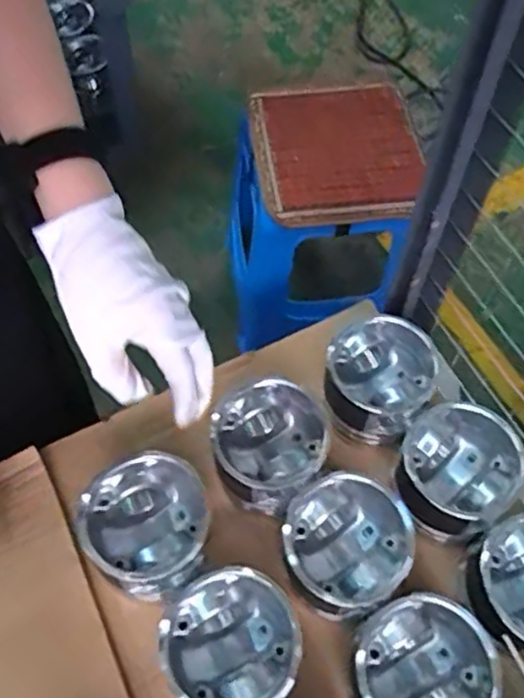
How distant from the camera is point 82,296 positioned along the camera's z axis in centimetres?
43.1

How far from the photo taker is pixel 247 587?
1.980 ft

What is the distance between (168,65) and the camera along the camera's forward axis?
1.86 m

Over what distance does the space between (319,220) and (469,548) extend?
1.893 ft

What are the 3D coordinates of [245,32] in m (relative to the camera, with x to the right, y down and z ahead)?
(-0.050, -0.972, 1.998)

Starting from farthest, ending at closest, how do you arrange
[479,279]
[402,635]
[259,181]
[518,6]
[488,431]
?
1. [479,279]
2. [259,181]
3. [488,431]
4. [402,635]
5. [518,6]

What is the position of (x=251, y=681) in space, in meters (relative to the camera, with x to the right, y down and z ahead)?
(-0.008, 0.267, 0.565)

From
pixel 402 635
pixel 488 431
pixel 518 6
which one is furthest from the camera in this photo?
pixel 488 431

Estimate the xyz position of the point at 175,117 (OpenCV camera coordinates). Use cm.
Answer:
(-22.4, -60.0, 170.4)

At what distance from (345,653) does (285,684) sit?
4.09 inches

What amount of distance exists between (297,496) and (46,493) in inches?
10.08

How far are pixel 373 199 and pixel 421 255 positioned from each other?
42.6 centimetres

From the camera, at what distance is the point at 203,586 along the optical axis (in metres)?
0.58

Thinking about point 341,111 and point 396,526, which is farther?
point 341,111

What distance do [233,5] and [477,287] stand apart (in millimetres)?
1195

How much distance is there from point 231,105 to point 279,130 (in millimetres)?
739

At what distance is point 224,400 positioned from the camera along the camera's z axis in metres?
0.67

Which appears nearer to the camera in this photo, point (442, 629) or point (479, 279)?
point (442, 629)

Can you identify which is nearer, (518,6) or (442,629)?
(518,6)

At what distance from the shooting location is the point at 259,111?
3.766 ft

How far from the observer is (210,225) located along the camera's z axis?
169.0cm

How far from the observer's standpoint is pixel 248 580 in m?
0.60

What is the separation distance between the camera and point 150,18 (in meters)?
2.04
